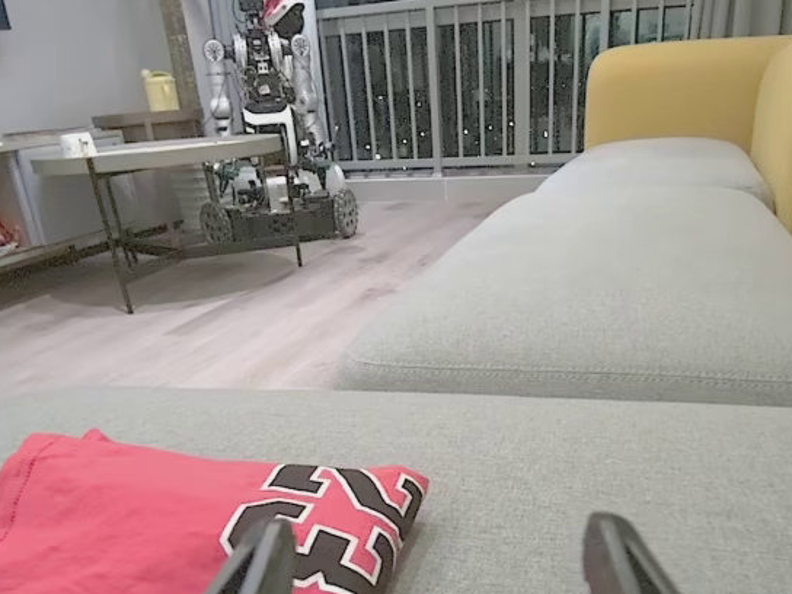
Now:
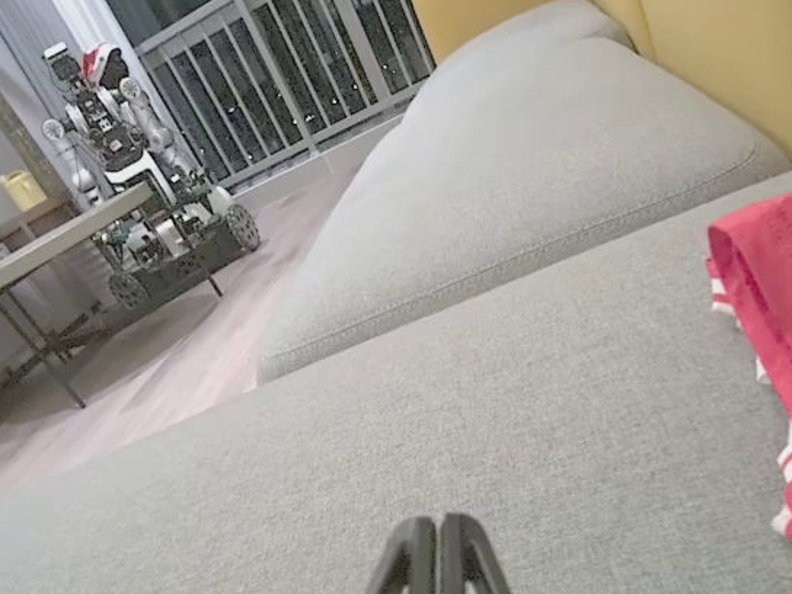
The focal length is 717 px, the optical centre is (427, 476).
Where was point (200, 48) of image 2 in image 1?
[375, 36]
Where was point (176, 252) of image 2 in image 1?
[275, 208]
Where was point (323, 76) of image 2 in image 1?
[475, 110]
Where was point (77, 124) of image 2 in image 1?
[238, 56]
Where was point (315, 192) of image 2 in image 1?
[423, 209]
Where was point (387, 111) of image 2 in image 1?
[520, 167]
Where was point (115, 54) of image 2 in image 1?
[298, 8]
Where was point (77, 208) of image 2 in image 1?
[203, 130]
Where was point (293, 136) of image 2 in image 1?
[424, 150]
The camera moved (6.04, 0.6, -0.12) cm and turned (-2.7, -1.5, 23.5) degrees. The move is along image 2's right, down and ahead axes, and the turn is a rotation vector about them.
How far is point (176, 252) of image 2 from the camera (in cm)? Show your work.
In image 1: (275, 208)
Lens distortion: small
With the camera's turn undone = (275, 208) rotated by (2.7, 1.5, -23.5) degrees = (190, 252)
Shift in x = 190 - 176 = 14 px
Pixels from centre = 190 - 427 = -237 px
Depth = (focal length · move right - pixels from centre · move ahead) / shift = (717 · 6.04 - (-237) · (-0.12)) / 14 = (4330.68 - 28.44) / 14 = 4302.24 / 14 = 307.3 cm
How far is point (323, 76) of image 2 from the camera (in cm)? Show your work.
In image 1: (475, 110)
Lens distortion: small
With the camera's turn undone = (475, 110) rotated by (2.7, 1.5, -23.5) degrees = (334, 75)
Shift in x = 334 - 323 = 11 px
Pixels from centre = 334 - 427 = -93 px
Depth = (focal length · move right - pixels from centre · move ahead) / shift = (717 · 6.04 - (-93) · (-0.12)) / 11 = (4330.68 - 11.16) / 11 = 4319.52 / 11 = 392.7 cm
